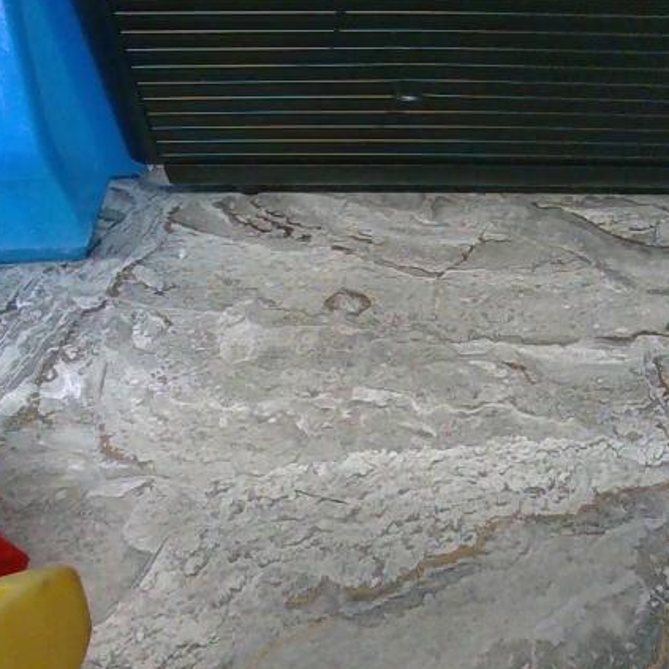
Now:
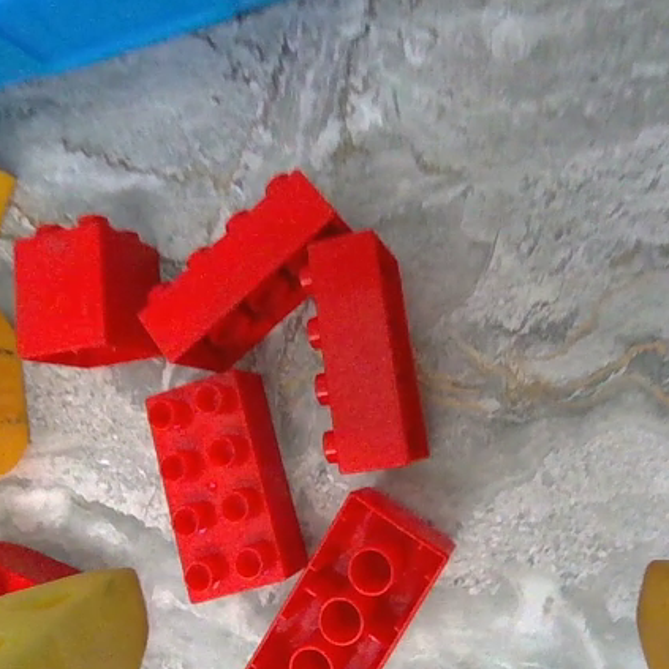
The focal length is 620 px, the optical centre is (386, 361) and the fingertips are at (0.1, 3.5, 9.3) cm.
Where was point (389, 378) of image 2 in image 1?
out of view
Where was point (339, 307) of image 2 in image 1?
out of view
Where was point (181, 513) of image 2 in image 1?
out of view
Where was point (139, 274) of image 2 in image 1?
out of view
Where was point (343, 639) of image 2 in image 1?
out of view
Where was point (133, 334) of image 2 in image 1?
out of view
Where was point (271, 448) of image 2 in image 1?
out of view
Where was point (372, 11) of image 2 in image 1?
[114, 291]
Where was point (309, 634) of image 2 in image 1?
out of view
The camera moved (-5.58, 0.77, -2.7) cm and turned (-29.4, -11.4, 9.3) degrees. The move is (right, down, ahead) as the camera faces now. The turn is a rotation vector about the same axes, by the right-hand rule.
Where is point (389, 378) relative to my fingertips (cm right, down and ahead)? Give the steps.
Match in image 1: out of view, so can't triangulate
Depth ≈ 16.2 cm
Right of the camera = (x - centre x) · depth / focal length = (389 - 386) · 16.2 / 620 = 0.1 cm
Down from the camera = (y - centre y) · depth / focal length = (378 - 361) · 16.2 / 620 = 0.4 cm
Offset = (right, down, depth) - fingertips = (0.1, 0.4, 16.2) - (0.1, 3.5, 9.3) = (0.0, -3.1, 6.9) cm
Is that point where the fingertips would close? no
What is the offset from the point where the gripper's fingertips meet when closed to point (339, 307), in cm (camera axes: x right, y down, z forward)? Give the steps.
Match in image 1: out of view, so can't triangulate
Depth ≈ 16.6 cm
Right of the camera = (x - centre x) · depth / focal length = (339 - 386) · 16.6 / 620 = -1.3 cm
Down from the camera = (y - centre y) · depth / focal length = (307 - 361) · 16.6 / 620 = -1.4 cm
Offset = (right, down, depth) - fingertips = (-1.3, -1.4, 16.6) - (0.1, 3.5, 9.3) = (-1.4, -4.9, 7.3) cm
Is that point where the fingertips would close? no
